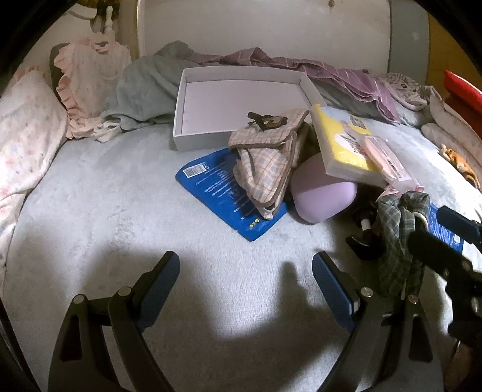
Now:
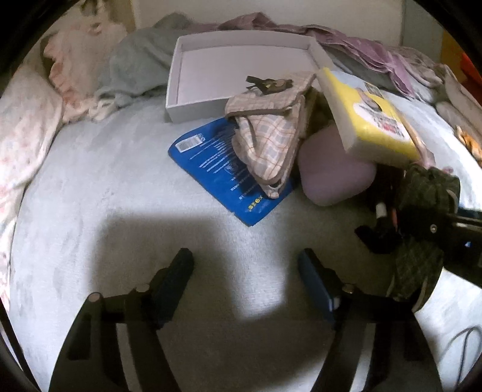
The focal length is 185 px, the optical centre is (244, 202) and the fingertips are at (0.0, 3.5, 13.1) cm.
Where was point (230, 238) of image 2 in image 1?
[234, 251]
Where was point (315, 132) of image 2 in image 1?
[304, 161]
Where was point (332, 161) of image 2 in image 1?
[320, 186]
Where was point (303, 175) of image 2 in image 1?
[296, 199]
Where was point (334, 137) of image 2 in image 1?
[320, 166]
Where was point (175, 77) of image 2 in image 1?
[180, 107]
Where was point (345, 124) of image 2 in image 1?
[329, 155]
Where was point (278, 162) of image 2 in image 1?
[272, 189]
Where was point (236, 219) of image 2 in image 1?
[239, 235]
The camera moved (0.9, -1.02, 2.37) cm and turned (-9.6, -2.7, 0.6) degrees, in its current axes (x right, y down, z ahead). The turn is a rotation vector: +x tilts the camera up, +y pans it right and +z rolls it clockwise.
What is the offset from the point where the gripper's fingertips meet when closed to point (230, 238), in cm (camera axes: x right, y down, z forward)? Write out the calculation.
In image 1: (234, 251)
Lens distortion: small
Corrected for the turn = (234, 251) rotated by (9.6, 2.7, -0.6) degrees = (243, 219)
Shift in y = 219 - 238 = -19 px
Pixels from centre = 219 - 202 = 17 px
Depth = (focal length * move down - pixels from centre * move ahead) / shift = (185 * (-1.02) - 17 * 2.37) / (-19) = (-188.7 - 40.29) / (-19) = -228.99 / (-19) = 12.1 cm
Right of the camera = (x - centre x) * depth / focal length = (230 - 244) * 12.1 / 185 = -0.9 cm
Down from the camera = (y - centre y) * depth / focal length = (238 - 202) * 12.1 / 185 = 2.4 cm
From the fingertips = (right, down, depth) - fingertips = (-0.9, 2.4, 12.1) - (0.0, 3.5, 13.1) = (-0.9, -1.1, -1.0) cm
Would the fingertips close on that exact spot? maybe
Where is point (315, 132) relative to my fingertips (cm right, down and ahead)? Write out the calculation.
In image 1: (304, 161)
Lens distortion: too large to triangulate
Depth by eye ≈ 14.7 cm
Right of the camera ≈ 6.3 cm
Down from the camera ≈ -6.2 cm
From the fingertips = (right, down, depth) - fingertips = (6.3, -6.2, 14.7) - (0.0, 3.5, 13.1) = (6.3, -9.7, 1.6) cm
Would the fingertips close on that exact spot? no
